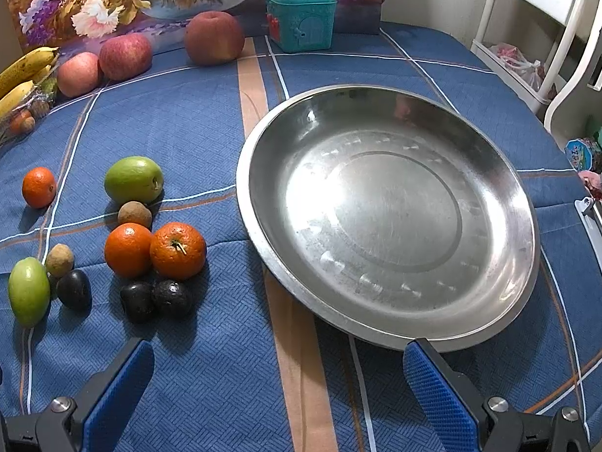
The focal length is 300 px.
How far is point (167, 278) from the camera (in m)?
0.180
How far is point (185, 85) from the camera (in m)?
0.297
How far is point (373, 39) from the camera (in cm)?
35.9
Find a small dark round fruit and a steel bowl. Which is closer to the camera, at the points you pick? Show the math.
Small dark round fruit: pixel (173, 297), depth: about 16.7 cm
Steel bowl: pixel (380, 206), depth: about 21.5 cm
Compare the depths: 16.7 < 21.5
Closer to the camera: small dark round fruit
